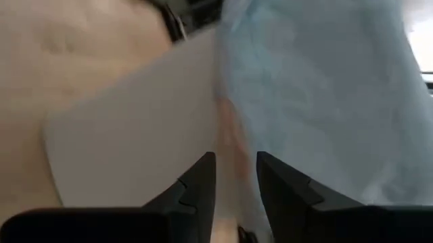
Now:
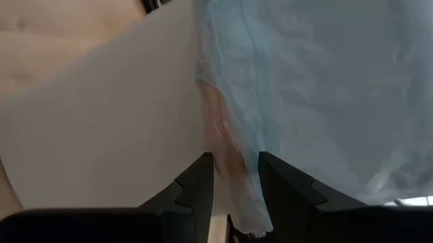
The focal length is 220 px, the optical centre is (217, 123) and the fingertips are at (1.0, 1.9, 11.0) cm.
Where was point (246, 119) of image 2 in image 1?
[253, 128]
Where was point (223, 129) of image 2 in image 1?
[233, 137]
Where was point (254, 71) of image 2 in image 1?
[262, 90]
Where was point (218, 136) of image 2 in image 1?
[229, 143]
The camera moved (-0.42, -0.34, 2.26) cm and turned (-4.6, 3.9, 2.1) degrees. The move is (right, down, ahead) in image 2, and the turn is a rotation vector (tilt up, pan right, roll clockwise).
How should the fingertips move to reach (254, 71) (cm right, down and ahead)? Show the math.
In image 1: (262, 90)
Lens distortion: small
With the camera's turn undone = (262, 90) rotated by (4.6, -3.9, -2.1) degrees = (246, 71)
Disparity in x = 246 - 254 = -8 px, too small to triangulate
Depth ~ 10.7 cm
Right of the camera = (x - centre x) * depth / focal length = (254 - 217) * 10.7 / 220 = 1.8 cm
Down from the camera = (y - centre y) * depth / focal length = (71 - 123) * 10.7 / 220 = -2.5 cm
From the fingertips = (right, down, depth) - fingertips = (1.8, -2.5, 10.7) - (1.0, 1.9, 11.0) = (0.8, -4.4, -0.3) cm
Between the fingers? no
